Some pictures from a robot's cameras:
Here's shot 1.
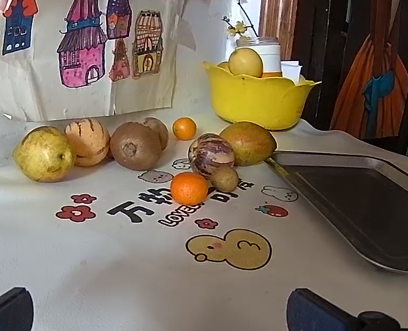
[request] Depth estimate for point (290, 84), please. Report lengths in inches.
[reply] 25.1 inches
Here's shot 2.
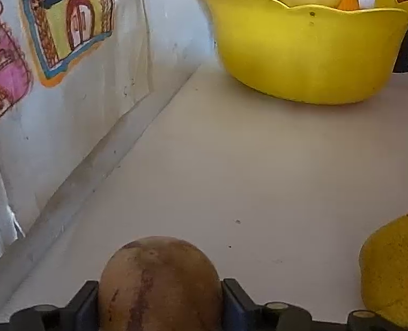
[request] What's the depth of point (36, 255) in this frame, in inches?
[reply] 6.9 inches
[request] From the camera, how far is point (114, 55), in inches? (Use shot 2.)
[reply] 8.9 inches
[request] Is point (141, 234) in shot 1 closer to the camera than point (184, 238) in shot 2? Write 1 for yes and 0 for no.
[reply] 0
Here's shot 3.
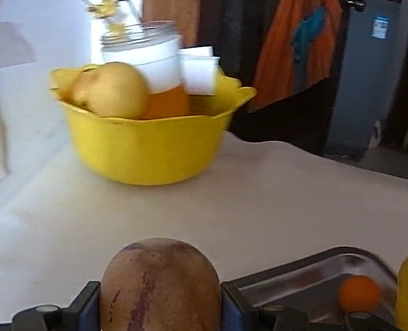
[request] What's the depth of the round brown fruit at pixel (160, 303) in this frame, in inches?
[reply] 4.8 inches
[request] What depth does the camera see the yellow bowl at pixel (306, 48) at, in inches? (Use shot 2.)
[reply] 11.2 inches
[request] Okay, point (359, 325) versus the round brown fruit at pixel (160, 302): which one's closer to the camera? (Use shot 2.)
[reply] point (359, 325)
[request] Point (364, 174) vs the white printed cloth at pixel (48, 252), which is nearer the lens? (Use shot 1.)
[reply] the white printed cloth at pixel (48, 252)
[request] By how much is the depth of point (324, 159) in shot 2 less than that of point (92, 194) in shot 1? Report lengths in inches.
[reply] 3.0 inches
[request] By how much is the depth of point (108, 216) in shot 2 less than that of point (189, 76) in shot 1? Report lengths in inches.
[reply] 20.1 inches
